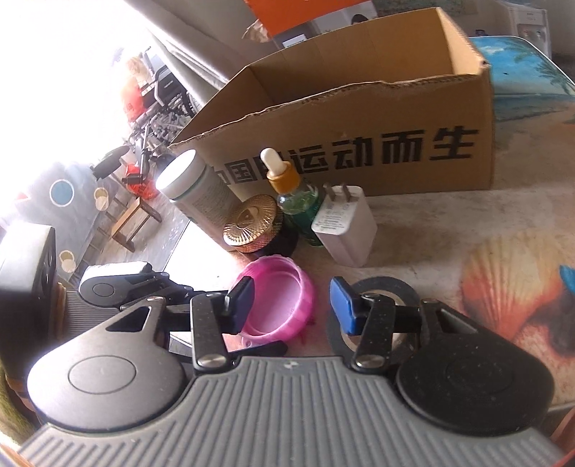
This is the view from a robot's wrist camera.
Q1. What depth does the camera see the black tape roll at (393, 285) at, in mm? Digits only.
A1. 176

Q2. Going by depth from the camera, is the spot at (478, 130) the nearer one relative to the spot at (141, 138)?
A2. Yep.

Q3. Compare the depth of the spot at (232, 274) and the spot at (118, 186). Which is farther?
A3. spot at (118, 186)

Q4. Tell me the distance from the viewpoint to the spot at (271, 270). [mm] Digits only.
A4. 225

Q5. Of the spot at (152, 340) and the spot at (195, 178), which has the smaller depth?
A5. spot at (152, 340)

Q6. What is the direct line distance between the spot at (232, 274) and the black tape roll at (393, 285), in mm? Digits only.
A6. 166

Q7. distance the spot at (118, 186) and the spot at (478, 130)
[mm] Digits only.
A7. 2486

